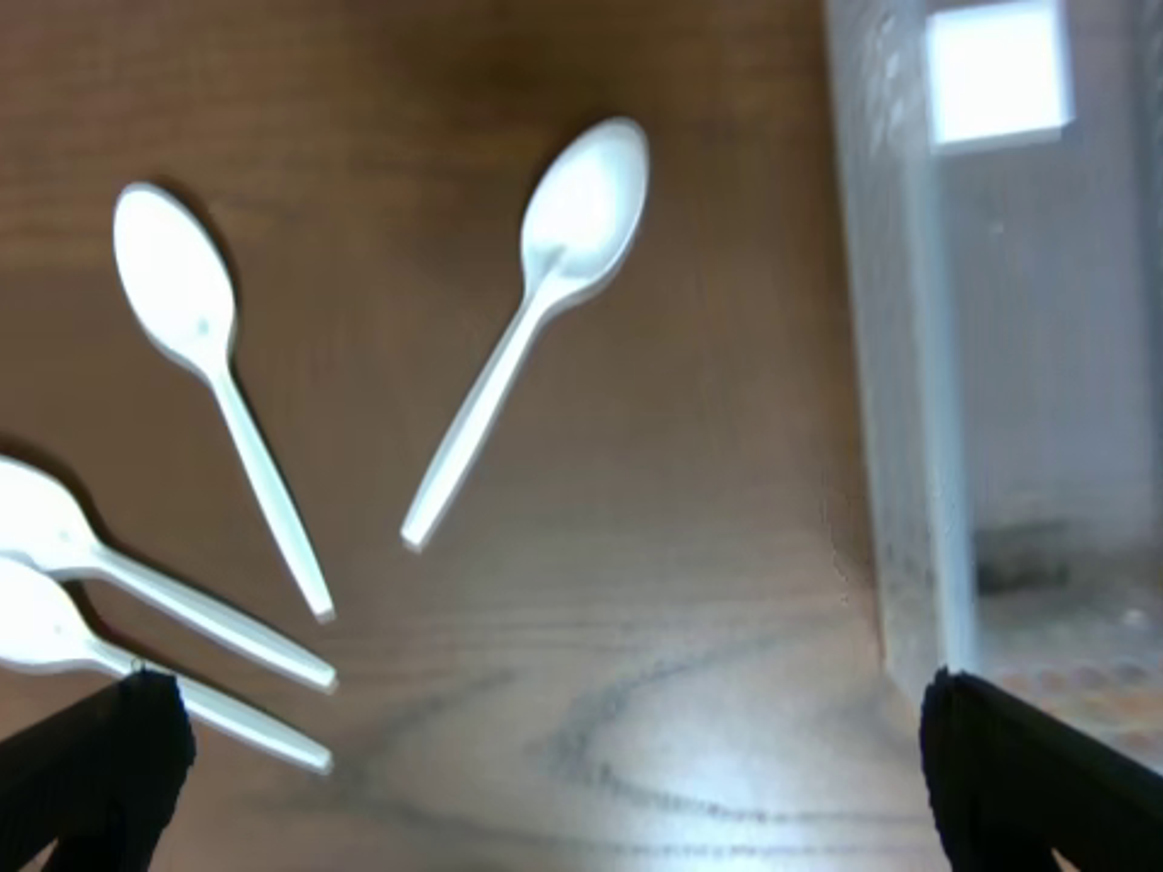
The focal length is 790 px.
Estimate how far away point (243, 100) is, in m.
0.290
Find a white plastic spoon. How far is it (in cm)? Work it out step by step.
Location: (175, 277)
Edge pixels: (129, 188), (322, 573)
Size in pixels = √((322 − 129)² + (573 − 188)²) = 431 px
True size ≈ 15.8 cm
Distance = focal length × true size ÷ size in pixels = 790 × 15.8 ÷ 431 = 29.0 cm
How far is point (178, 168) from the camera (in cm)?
29.3
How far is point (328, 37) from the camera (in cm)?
28.7
